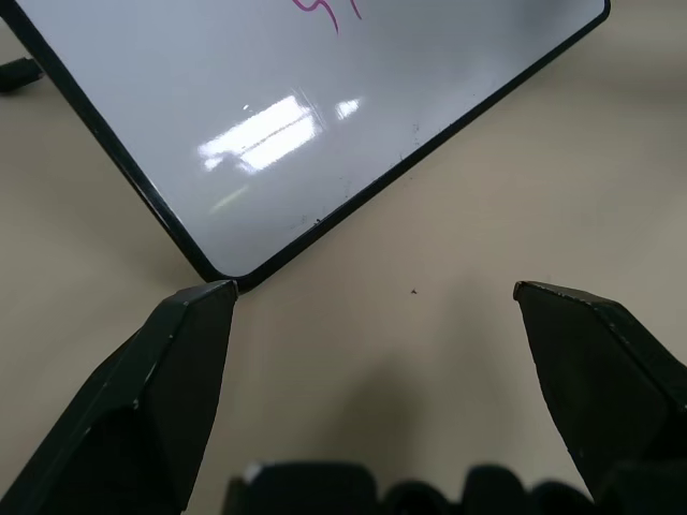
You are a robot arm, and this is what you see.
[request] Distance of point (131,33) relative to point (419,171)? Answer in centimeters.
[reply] Roughly 12.2 cm.
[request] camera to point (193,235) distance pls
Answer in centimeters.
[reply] Roughly 13.4 cm.
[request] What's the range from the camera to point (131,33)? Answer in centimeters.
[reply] Roughly 12.0 cm.
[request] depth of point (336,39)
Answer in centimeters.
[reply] Roughly 15.9 cm.
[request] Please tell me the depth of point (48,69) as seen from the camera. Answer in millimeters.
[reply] Roughly 111 mm.
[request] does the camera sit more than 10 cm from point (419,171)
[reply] Yes.
